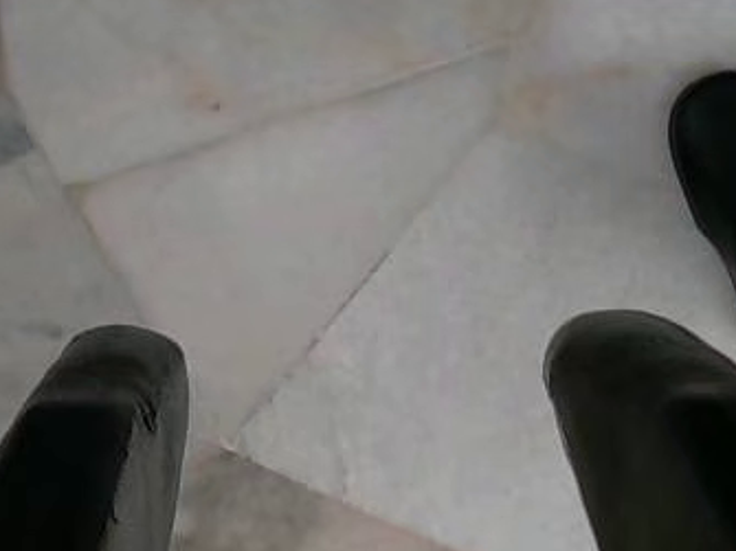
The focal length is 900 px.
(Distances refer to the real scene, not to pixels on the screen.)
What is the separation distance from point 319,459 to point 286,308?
0.418ft

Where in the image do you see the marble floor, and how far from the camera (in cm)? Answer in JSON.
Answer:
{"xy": [266, 69], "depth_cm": 64.1}

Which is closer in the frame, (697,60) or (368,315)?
(697,60)

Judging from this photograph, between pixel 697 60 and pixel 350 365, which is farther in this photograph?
pixel 350 365

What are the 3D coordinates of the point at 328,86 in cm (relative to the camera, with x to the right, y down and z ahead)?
(-2.8, -13.3, 63.7)

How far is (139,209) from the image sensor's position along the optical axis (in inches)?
26.93

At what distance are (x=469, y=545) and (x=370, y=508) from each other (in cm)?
8.3

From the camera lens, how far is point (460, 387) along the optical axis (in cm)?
67.7

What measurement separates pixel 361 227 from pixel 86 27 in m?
0.250

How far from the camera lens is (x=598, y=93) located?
0.615m

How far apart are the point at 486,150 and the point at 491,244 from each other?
67 millimetres

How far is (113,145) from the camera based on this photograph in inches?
26.53

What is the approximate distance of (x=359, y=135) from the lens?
0.643 meters

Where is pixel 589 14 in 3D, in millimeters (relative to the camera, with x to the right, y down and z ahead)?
(145, -171, 603)

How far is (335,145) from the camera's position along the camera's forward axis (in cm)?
64.7

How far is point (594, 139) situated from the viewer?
2.040ft

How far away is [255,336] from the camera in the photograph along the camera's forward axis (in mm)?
694
